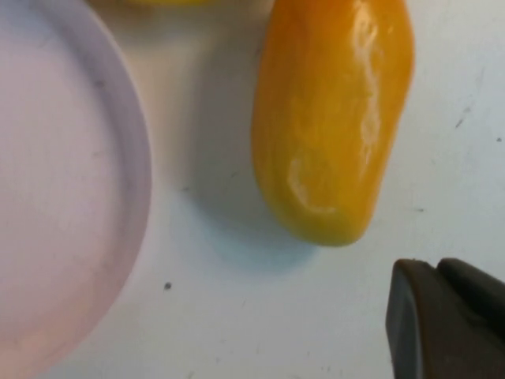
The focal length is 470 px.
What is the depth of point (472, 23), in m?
0.236
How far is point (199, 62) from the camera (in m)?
0.225
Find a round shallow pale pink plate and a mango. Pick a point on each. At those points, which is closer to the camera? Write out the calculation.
Round shallow pale pink plate: pixel (76, 161), depth ≈ 22.1 cm
Mango: pixel (337, 63), depth ≈ 17.3 cm
Depths: 17.3 < 22.1
Closer: mango
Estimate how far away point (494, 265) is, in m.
0.252
